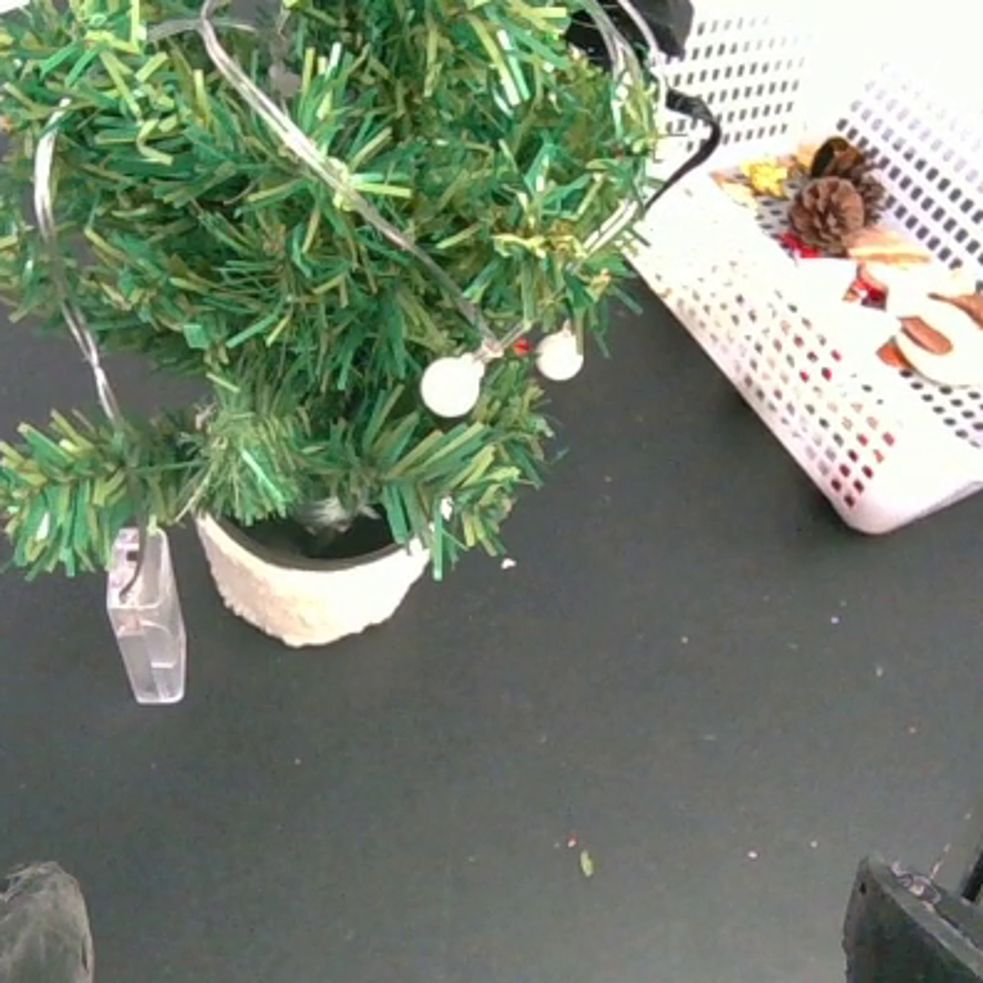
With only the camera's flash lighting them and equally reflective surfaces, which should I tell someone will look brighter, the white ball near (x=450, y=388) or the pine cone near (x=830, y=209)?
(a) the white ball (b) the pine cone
(a) the white ball
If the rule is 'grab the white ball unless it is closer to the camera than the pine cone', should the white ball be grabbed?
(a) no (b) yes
(a) no
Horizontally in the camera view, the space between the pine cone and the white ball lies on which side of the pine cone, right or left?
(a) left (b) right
(a) left
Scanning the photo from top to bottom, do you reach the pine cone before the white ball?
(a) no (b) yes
(b) yes
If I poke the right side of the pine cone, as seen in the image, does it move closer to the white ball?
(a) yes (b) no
(a) yes
